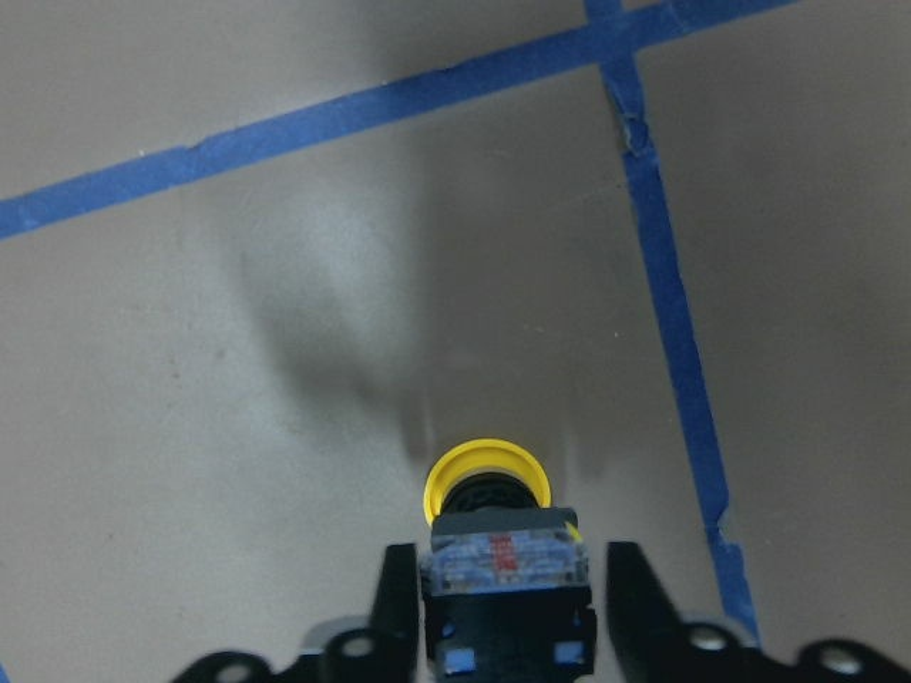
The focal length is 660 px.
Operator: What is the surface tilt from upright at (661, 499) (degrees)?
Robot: 90
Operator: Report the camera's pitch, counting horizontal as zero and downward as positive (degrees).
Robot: 78
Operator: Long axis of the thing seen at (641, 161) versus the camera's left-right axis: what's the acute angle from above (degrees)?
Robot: 74
